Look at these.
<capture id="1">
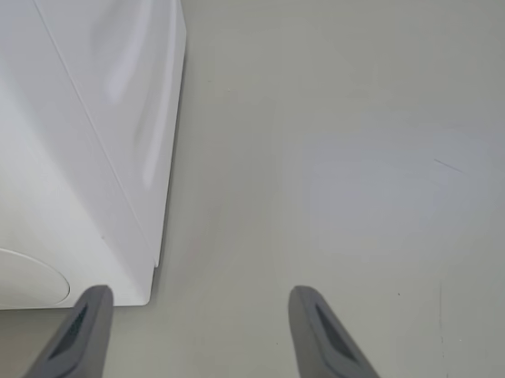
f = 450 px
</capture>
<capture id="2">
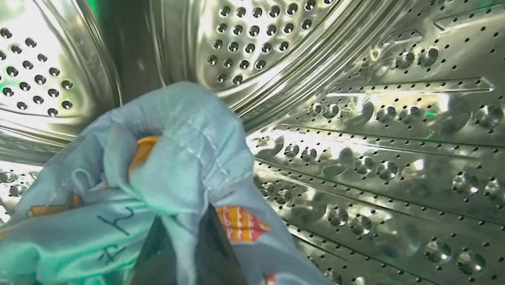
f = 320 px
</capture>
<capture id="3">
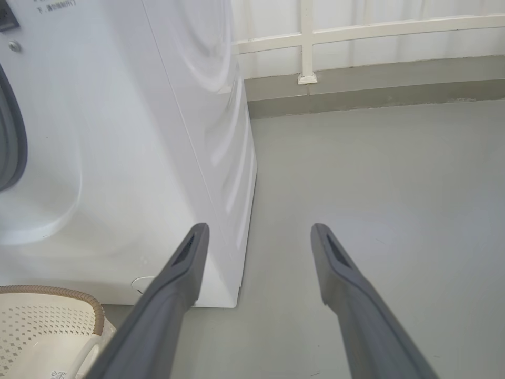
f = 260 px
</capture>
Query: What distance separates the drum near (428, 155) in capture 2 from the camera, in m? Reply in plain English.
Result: Maybe 0.218 meters.
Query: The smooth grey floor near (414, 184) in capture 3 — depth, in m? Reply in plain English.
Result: Around 0.602 meters.
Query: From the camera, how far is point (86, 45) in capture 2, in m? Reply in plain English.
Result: Point (86, 45) in capture 2 sits about 0.228 meters away.
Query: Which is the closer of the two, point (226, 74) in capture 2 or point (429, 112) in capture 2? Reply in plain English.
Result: Point (429, 112) in capture 2 is closest.
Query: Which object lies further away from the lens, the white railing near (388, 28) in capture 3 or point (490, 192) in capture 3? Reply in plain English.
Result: Looks like the white railing near (388, 28) in capture 3.
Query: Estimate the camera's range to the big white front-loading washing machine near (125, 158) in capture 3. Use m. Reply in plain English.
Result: 0.229 meters from the camera.
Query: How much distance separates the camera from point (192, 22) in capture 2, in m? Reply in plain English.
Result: 0.245 meters from the camera.
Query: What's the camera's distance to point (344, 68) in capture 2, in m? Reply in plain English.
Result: Depth: 0.286 meters.
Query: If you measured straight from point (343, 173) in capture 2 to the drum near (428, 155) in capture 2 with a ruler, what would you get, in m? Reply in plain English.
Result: It comes to 0.054 meters.
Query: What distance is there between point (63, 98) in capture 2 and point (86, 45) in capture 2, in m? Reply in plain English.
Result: I'd say 0.054 meters.
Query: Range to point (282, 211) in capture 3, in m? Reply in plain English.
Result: Point (282, 211) in capture 3 sits about 0.612 meters away.
